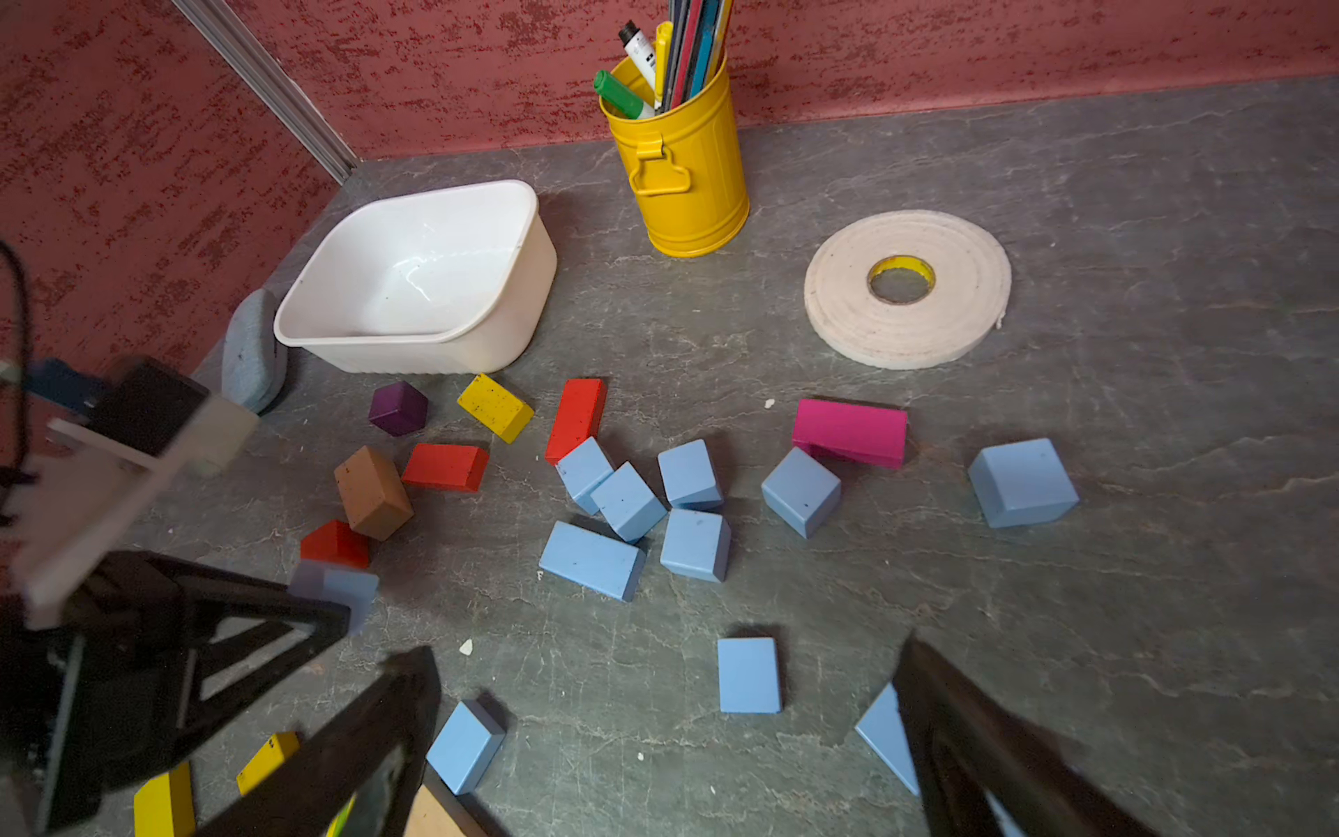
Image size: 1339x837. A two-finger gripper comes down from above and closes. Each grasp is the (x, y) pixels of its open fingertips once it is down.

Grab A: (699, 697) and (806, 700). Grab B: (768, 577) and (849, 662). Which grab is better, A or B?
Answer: A

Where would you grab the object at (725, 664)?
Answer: [[702, 675], [801, 676]]

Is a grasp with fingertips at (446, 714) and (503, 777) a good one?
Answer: Yes

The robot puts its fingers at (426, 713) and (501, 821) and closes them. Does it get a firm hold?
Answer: Yes

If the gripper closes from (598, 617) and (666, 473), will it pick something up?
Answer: No

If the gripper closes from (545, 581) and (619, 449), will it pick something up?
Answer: Yes

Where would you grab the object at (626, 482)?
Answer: [[552, 591], [644, 467]]

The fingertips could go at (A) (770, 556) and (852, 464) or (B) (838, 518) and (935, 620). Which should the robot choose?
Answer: A

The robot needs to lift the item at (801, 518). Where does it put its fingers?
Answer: [[769, 534], [831, 465]]

